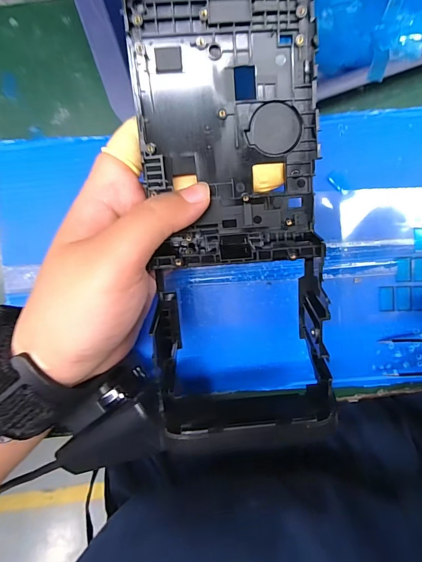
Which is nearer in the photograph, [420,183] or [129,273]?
[129,273]

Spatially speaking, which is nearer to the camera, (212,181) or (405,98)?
(212,181)

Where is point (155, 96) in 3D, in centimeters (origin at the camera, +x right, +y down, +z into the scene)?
(-2.2, -7.7, 14.5)

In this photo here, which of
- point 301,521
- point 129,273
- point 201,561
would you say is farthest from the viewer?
point 301,521

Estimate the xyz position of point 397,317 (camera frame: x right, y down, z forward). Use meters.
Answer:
(0.105, 0.018, 0.201)

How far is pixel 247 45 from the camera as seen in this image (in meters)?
0.137

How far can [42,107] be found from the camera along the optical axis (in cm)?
21.0

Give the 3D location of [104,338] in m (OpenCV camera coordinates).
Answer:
(-0.039, 0.020, 0.144)

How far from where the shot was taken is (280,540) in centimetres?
17.4

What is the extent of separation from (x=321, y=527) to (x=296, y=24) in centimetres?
22.4

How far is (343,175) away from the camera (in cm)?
19.3

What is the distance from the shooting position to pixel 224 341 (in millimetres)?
216

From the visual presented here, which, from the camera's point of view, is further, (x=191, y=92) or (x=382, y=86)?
(x=382, y=86)

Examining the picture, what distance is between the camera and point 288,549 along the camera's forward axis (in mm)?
170

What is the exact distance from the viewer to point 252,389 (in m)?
0.218

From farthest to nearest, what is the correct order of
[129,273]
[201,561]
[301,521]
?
[301,521]
[201,561]
[129,273]

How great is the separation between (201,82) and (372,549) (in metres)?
0.218

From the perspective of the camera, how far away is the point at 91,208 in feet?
0.493

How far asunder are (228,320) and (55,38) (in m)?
0.192

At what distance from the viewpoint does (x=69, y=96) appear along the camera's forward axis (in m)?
0.208

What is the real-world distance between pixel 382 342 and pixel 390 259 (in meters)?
0.047
